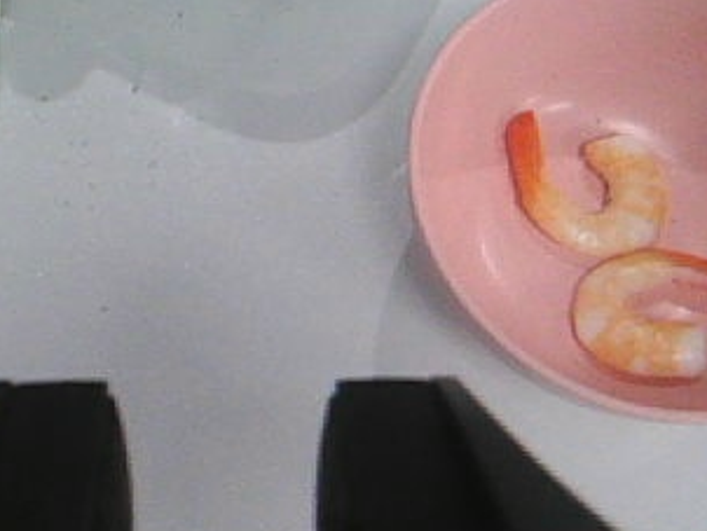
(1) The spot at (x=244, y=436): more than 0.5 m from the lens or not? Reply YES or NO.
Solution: NO
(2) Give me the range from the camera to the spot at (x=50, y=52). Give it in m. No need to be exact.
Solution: 0.38 m
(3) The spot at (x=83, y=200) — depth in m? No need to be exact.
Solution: 0.36 m
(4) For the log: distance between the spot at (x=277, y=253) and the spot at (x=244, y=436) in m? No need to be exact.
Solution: 0.06 m
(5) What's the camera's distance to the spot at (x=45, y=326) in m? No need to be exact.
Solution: 0.35 m
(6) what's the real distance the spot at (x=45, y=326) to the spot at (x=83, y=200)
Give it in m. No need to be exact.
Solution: 0.04 m
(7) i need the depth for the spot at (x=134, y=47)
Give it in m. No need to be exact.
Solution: 0.38 m
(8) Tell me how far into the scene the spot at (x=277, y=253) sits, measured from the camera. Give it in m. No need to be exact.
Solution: 0.37 m
